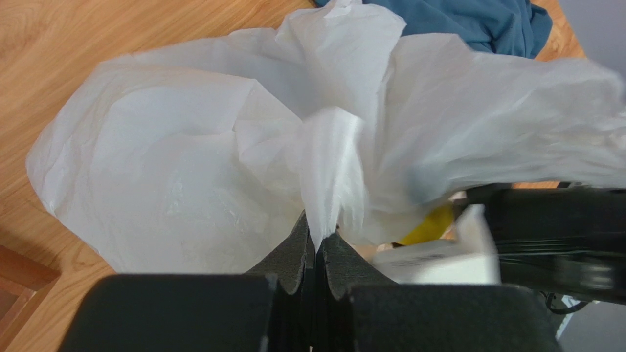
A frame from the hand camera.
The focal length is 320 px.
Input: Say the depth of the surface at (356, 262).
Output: 86 mm.
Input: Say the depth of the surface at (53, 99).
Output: 262 mm.
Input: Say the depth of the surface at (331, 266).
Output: 82 mm.
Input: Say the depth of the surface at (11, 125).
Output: 252 mm.
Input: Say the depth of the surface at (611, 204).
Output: 147 mm.
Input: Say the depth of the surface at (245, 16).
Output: 320 mm.
